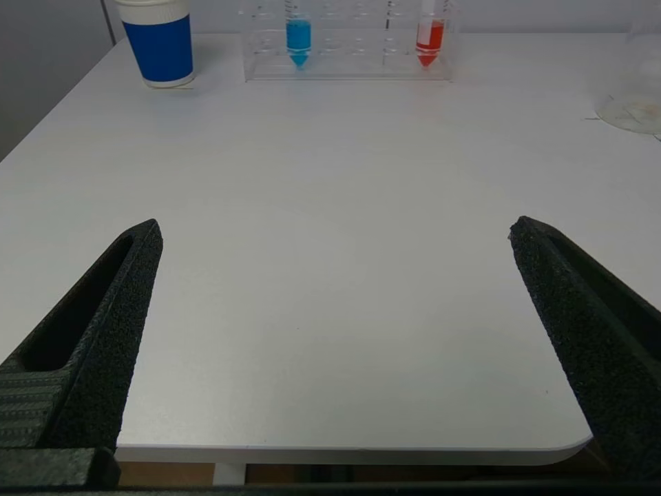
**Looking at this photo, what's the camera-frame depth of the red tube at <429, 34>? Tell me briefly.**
Roughly 503 mm.

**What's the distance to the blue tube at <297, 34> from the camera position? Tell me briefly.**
Approximately 504 mm.

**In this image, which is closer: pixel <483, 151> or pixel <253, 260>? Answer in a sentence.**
I'd say pixel <253, 260>.

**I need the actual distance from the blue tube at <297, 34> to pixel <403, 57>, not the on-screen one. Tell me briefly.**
~126 mm

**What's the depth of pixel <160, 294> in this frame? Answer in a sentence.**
It's 275 mm away.

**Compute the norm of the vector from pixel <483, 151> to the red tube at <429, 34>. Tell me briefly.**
Looks like 181 mm.

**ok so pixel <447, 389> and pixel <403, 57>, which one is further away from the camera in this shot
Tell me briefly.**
Farther: pixel <403, 57>

